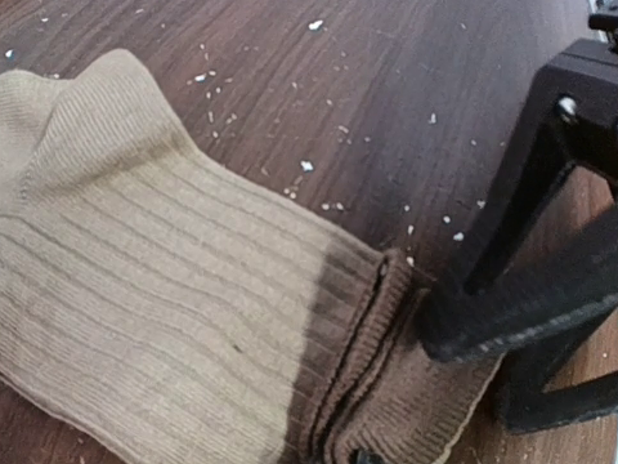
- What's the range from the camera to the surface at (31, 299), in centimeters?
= 9.1
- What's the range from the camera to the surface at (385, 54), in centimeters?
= 17.5
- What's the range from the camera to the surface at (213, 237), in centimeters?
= 11.2
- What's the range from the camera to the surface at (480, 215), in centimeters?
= 9.7
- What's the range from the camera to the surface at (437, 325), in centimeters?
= 9.1
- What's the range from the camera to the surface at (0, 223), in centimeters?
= 9.4
